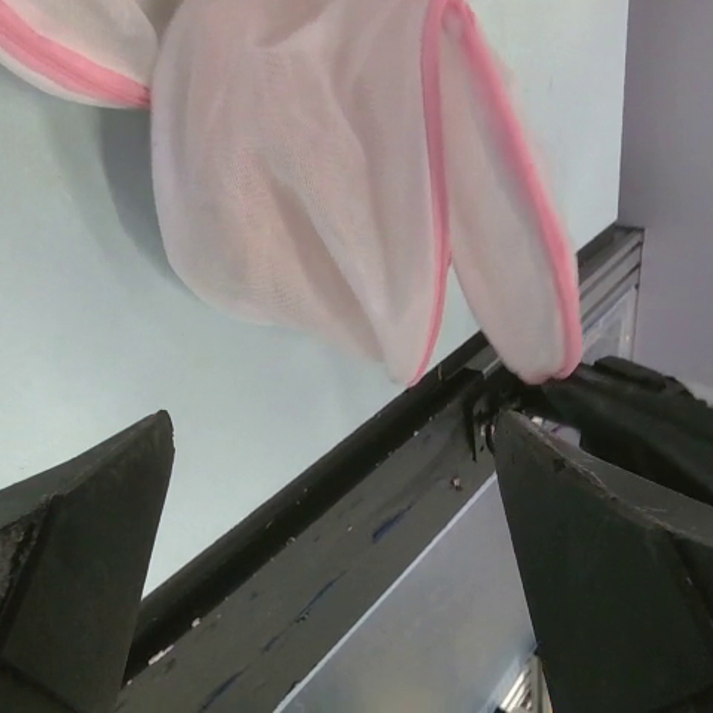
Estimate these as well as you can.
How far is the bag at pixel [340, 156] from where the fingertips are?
0.103 m.
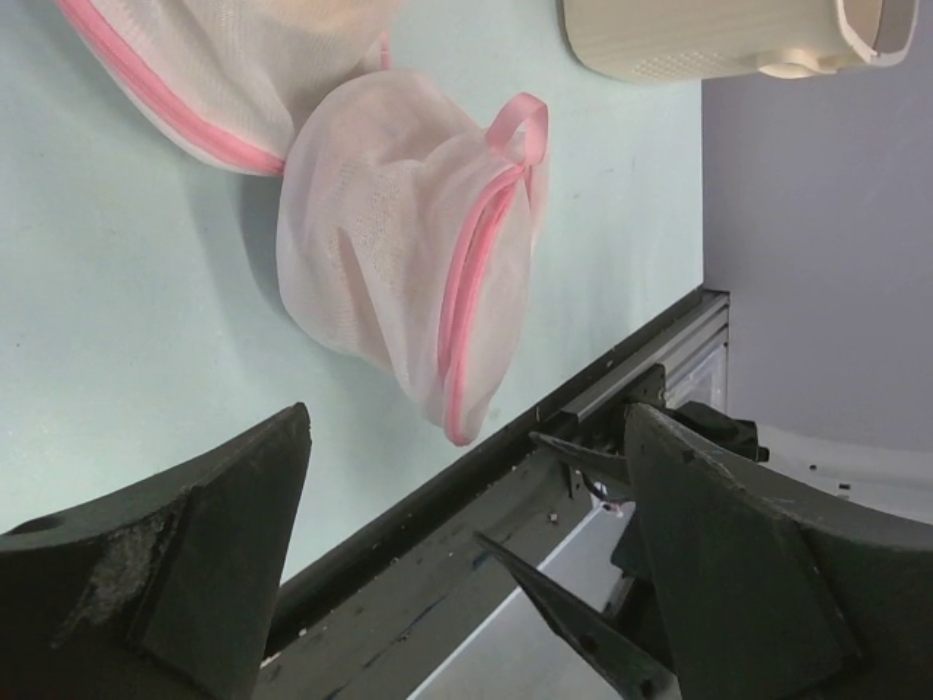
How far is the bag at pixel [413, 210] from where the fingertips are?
0.132 m.
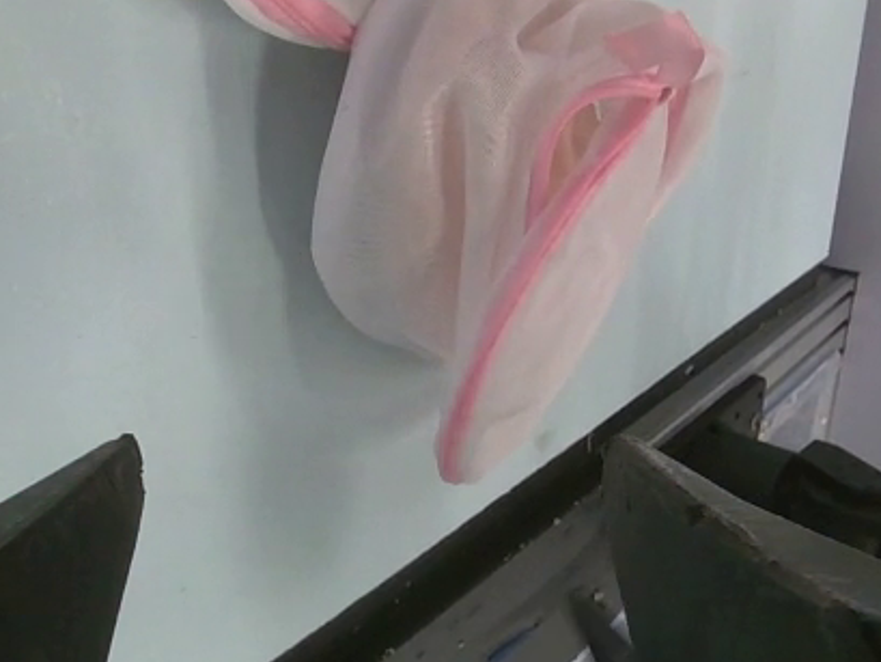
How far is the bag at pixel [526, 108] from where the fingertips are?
0.122 m.
